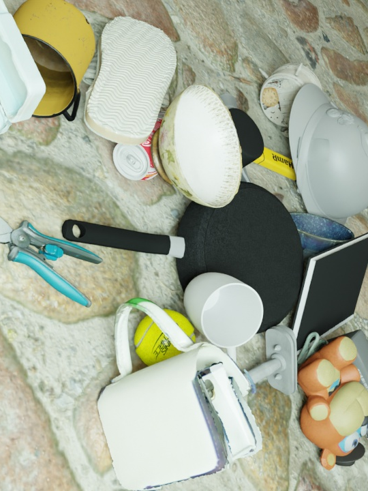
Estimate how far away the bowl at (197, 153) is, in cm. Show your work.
Edge pixels: (200, 85), (200, 204)
Physical span: about 14.2 cm
Span in pixels = 204 - 85 = 119 px
Focal length: about 630 px
Depth = focal length * physical span / span in pixels = 630 * 14.2 / 119 = 75.2 cm
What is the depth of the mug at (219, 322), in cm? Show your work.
Edge pixels: (188, 282), (257, 332)
Physical span: about 9.5 cm
Span in pixels = sqrt((257 - 188)^2 + (332 - 282)^2) = 85 px
Depth = focal length * physical span / span in pixels = 630 * 9.5 / 85 = 70.4 cm
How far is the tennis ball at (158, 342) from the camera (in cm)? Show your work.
Edge pixels: (135, 350), (194, 327)
Physical span: about 6.8 cm
Span in pixels = sqrt((194 - 135)^2 + (350 - 327)^2) = 63 px
Depth = focal length * physical span / span in pixels = 630 * 6.8 / 63 = 68.0 cm
